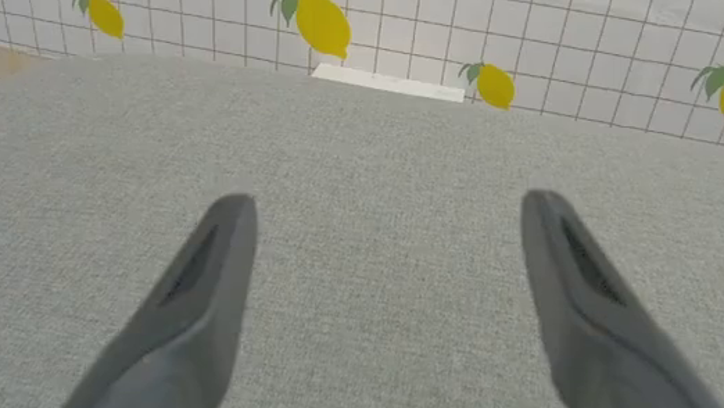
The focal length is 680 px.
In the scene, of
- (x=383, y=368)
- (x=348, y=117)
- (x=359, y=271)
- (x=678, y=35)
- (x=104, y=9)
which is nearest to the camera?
(x=383, y=368)

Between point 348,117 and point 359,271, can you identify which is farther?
point 348,117

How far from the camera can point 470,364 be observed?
255 mm

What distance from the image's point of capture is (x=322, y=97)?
442 mm

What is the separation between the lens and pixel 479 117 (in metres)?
0.434

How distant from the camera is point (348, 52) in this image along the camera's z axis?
0.970 meters

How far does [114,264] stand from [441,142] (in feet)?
0.643

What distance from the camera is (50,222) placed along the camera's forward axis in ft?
1.012

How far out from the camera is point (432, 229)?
319 mm

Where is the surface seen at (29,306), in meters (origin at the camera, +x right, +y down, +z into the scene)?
(-0.131, 0.040, 0.266)

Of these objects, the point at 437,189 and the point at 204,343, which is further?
the point at 437,189

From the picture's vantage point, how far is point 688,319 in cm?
28.1

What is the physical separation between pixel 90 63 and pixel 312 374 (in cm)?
32.7

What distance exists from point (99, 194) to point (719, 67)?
2.730ft

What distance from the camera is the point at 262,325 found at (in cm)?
26.3

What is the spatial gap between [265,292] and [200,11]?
79.9 cm

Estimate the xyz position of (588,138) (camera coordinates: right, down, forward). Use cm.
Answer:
(14.2, -4.2, 42.3)

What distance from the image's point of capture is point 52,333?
0.254m

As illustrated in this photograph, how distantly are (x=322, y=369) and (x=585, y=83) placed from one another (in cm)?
78.7

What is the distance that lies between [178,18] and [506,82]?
0.495 meters

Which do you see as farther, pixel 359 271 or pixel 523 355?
pixel 359 271

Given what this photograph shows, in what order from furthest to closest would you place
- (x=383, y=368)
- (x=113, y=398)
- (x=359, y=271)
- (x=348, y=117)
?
(x=348, y=117) > (x=359, y=271) > (x=383, y=368) > (x=113, y=398)

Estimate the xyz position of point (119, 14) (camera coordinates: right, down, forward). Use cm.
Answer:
(-36.9, -29.0, 101.1)
